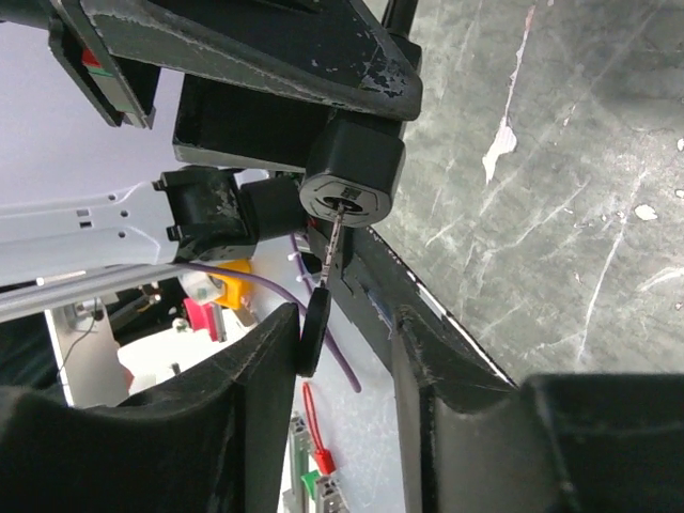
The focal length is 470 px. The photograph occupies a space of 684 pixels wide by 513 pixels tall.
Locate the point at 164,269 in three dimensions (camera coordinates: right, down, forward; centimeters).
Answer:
(-29.1, 2.2, 77.4)

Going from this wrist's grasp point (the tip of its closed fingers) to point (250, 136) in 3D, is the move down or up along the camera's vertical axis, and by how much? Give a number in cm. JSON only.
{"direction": "up", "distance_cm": 6.3}

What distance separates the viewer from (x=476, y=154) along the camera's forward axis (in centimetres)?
25.5

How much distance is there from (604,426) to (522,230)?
0.729 ft

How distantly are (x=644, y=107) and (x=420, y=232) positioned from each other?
17.5cm

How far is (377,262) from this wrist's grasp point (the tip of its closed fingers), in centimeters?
25.1

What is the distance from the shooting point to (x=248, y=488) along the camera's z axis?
0.078 meters

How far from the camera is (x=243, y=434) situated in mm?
75

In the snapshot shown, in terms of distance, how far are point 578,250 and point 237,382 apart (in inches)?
7.12

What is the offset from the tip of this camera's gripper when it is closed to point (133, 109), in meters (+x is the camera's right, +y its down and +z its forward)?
(-0.068, -0.065, 0.001)

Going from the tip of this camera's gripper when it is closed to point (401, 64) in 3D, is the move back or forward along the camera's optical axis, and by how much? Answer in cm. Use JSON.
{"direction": "back", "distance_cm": 2.3}

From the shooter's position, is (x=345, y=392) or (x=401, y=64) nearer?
(x=401, y=64)

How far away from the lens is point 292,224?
0.485m

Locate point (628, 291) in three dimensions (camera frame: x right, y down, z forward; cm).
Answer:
(12.2, 1.5, 19.0)

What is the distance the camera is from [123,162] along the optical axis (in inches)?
27.01

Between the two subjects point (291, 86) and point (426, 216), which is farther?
point (426, 216)

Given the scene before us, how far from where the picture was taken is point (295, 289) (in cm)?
64.4

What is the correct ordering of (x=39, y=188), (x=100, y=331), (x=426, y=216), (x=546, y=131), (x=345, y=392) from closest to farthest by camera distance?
(x=546, y=131)
(x=426, y=216)
(x=345, y=392)
(x=39, y=188)
(x=100, y=331)

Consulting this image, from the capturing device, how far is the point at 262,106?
177 millimetres

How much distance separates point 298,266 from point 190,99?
41.9cm

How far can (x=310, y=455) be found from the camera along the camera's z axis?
85.4 cm

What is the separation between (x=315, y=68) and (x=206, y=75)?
0.028 metres

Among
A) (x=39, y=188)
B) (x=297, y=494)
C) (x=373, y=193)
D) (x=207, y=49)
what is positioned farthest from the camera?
(x=297, y=494)

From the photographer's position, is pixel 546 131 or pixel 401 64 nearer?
pixel 401 64

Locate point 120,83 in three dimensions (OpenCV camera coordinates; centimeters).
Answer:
(-6.2, -4.9, 13.3)

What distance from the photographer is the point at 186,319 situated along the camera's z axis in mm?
1481

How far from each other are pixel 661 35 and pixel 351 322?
37.0cm
